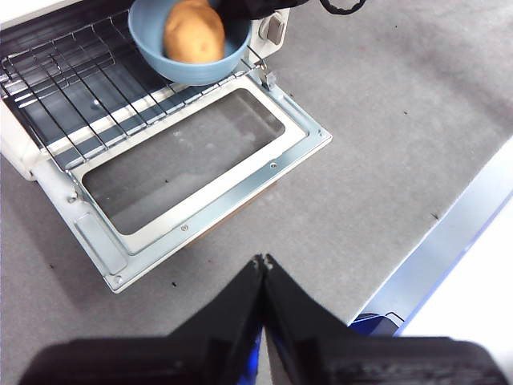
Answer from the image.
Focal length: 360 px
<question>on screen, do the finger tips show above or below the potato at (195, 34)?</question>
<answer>below</answer>
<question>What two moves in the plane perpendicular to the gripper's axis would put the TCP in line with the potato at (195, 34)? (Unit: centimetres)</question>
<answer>6.5 centimetres left, then 9.0 centimetres up</answer>
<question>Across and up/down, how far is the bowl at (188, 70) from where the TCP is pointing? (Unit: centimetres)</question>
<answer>7.0 centimetres left, then 5.9 centimetres up</answer>
